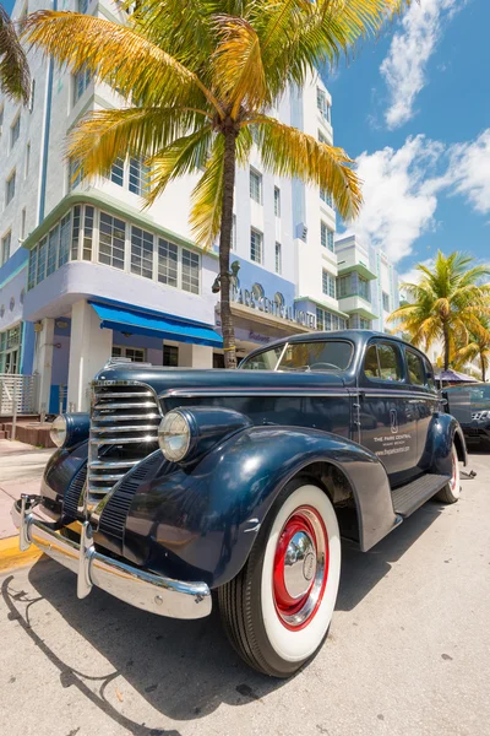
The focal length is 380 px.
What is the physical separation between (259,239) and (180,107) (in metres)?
10.4

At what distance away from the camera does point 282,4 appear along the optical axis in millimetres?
5461

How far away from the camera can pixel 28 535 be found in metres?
2.18

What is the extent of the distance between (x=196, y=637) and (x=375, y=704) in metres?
0.92

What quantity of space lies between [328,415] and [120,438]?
140 cm

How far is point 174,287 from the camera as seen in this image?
38.3 feet

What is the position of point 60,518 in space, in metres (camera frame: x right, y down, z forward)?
(-1.15, 0.94, 2.39)

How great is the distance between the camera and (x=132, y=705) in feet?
5.16

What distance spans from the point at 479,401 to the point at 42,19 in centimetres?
1039

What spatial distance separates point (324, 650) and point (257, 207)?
16537mm

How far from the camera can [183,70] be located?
220 inches

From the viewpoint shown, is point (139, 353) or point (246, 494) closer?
point (246, 494)

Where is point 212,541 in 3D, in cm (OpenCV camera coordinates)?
(-13, 69, 153)

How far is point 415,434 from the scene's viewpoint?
3836mm

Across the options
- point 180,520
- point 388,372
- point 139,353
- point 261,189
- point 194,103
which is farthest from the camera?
point 261,189

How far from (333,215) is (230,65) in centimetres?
1857

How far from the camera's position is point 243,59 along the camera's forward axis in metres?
5.02

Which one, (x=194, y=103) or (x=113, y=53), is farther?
(x=194, y=103)

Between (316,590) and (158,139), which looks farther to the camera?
(158,139)

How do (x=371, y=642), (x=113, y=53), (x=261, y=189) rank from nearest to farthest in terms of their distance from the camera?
1. (x=371, y=642)
2. (x=113, y=53)
3. (x=261, y=189)

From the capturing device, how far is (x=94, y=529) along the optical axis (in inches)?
79.8

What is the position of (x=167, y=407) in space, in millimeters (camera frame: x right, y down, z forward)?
(-429, 219, 2117)

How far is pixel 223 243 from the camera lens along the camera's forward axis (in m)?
6.39
